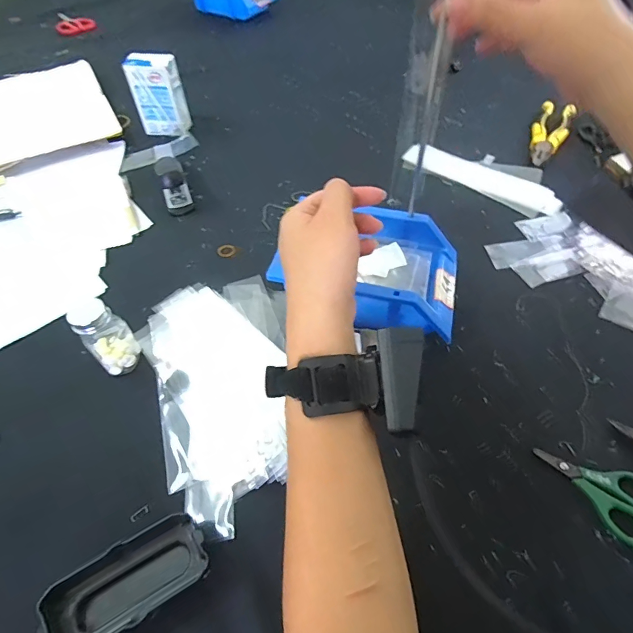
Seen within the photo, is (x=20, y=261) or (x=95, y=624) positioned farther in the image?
(x=20, y=261)

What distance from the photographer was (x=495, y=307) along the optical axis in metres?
0.466

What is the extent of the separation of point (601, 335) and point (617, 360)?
33 millimetres

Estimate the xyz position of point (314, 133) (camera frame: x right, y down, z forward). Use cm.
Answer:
(-0.2, -30.2, 69.5)

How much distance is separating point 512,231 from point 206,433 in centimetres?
44.6

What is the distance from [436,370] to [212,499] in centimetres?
23.9

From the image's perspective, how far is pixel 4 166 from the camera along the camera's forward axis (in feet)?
2.003

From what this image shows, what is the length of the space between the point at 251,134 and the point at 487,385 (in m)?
0.542

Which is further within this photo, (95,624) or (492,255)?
(492,255)

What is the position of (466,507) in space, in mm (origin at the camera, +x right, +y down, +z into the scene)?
(125, 158, 339)

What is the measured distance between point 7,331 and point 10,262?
0.330ft

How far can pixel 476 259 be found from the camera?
0.509m

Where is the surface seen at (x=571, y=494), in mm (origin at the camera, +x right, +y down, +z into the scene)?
(217, 152, 345)

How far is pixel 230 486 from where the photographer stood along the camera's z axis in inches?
13.50

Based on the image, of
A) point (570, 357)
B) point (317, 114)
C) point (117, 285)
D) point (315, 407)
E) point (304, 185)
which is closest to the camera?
point (315, 407)

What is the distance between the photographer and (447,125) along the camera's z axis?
2.331 ft

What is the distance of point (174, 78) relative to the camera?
24.99 inches

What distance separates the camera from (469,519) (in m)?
0.334

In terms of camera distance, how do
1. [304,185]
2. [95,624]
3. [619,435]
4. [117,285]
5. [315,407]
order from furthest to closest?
[304,185]
[117,285]
[619,435]
[95,624]
[315,407]

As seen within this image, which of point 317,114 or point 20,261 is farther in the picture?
point 317,114

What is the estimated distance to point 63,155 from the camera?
63.3 centimetres

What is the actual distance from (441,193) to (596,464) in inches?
15.23

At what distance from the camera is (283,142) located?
0.681 m
